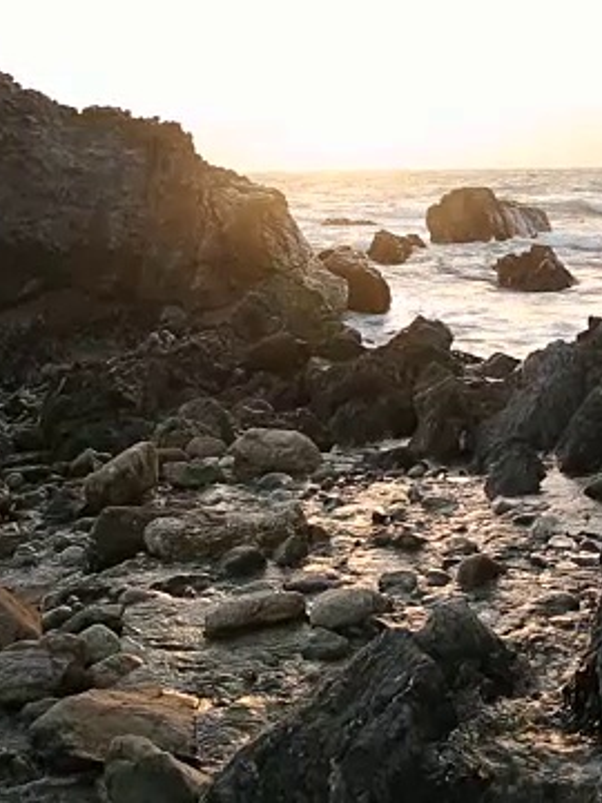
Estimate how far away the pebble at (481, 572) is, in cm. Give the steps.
Opposite edges: (455, 572), (503, 572)
Physical size: about 32.6 cm
Size in the image = 503 - 455 = 48 px
Focal length: about 1160 px
Distance = focal length * physical size / size in the image = 1160 * 32.6 / 48 = 787.8 cm
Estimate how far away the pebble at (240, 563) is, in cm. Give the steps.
Opposite edges: (220, 561), (266, 561)
Physical size: about 34.7 cm
Size in the image = 266 - 220 = 46 px
Distance = focal length * physical size / size in the image = 1160 * 34.7 / 46 = 875.0 cm
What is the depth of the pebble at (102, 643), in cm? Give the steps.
Opposite edges: (81, 649), (118, 634)
Physical size: about 24.3 cm
Size in the image = sqrt((118 - 81)^2 + (649 - 634)^2) = 40 px
Distance = focal length * physical size / size in the image = 1160 * 24.3 / 40 = 704.7 cm
